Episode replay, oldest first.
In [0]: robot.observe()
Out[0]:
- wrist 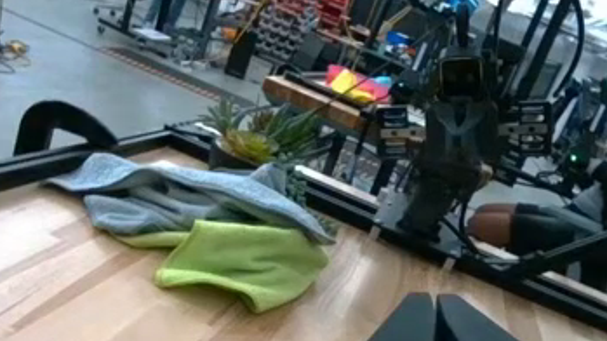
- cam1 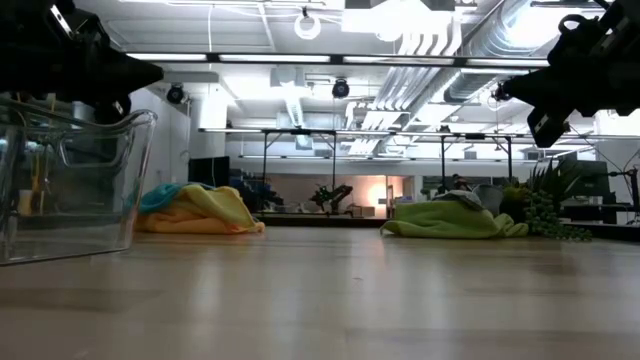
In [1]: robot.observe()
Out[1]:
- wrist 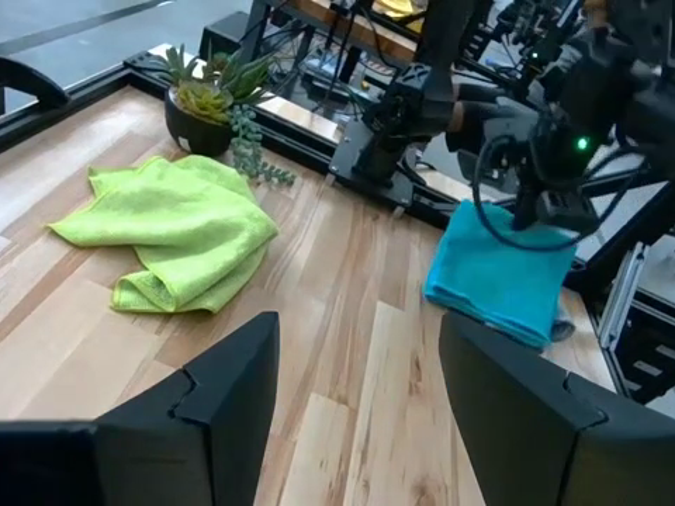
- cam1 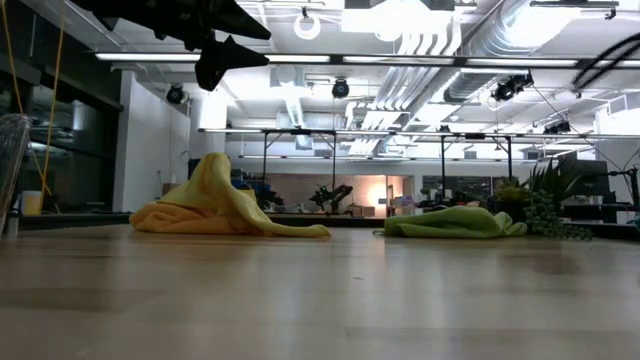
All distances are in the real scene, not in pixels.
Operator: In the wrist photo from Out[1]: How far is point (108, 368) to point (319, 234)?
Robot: Point (108, 368) and point (319, 234) are 0.286 m apart.
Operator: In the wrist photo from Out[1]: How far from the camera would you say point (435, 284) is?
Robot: Point (435, 284) has a depth from the camera of 0.527 m.
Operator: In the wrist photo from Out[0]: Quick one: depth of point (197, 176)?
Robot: In camera coordinates, point (197, 176) has a depth of 0.570 m.
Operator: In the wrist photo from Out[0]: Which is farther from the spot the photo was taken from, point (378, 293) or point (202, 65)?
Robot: Of the pair point (378, 293) and point (202, 65), the one farther out is point (202, 65).
